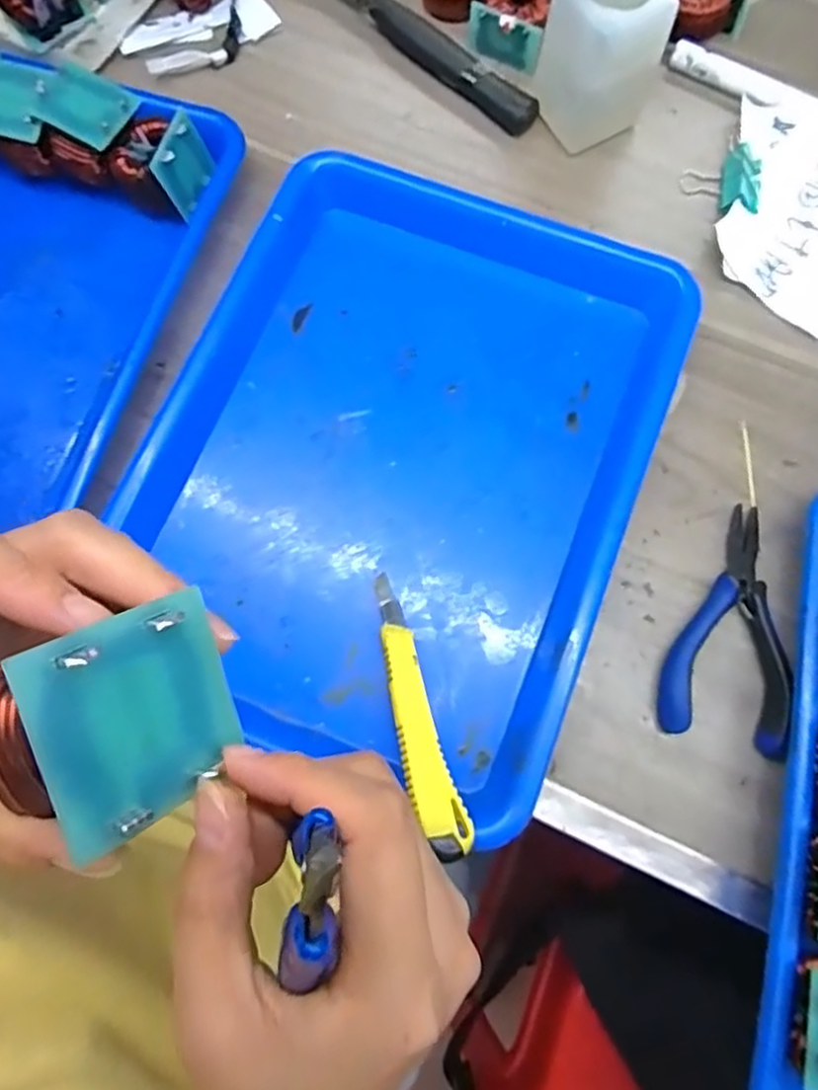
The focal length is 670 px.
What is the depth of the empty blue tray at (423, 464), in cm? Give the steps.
Edges: (445, 186), (259, 747)
True size across the view ≈ 32.5 cm
Size in pixels = sqrt((445 - 259)^2 + (747 - 186)^2) = 591 px
Distance from the camera = focal length * true size / size in pixels = 670 * 32.5 / 591 = 36.8 cm
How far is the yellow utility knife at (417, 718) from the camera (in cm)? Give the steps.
Edges: (375, 579), (464, 856)
True size across the view ≈ 14.0 cm
Size in pixels = sqrt((464 - 375)^2 + (856 - 579)^2) = 291 px
Distance from the camera = focal length * true size / size in pixels = 670 * 14.0 / 291 = 32.2 cm
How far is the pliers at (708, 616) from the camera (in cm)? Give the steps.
Edges: (736, 505), (779, 761)
True size across the view ≈ 13.3 cm
Size in pixels = sqrt((779 - 736)^2 + (761 - 505)^2) = 260 px
Distance from the camera = focal length * true size / size in pixels = 670 * 13.3 / 260 = 34.3 cm
